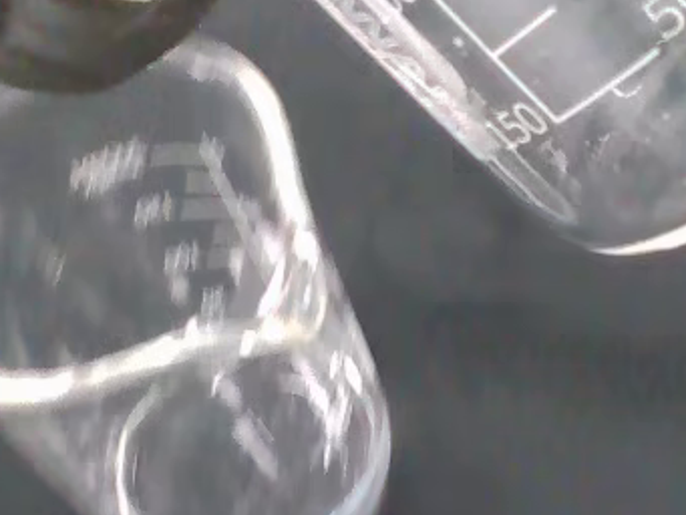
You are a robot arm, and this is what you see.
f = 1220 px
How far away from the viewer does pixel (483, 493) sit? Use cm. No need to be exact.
26 centimetres
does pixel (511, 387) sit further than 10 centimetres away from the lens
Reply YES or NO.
YES
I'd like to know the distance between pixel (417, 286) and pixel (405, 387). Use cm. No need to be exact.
3 centimetres
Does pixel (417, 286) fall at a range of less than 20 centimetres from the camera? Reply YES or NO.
NO
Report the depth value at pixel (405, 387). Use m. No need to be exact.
0.28 metres
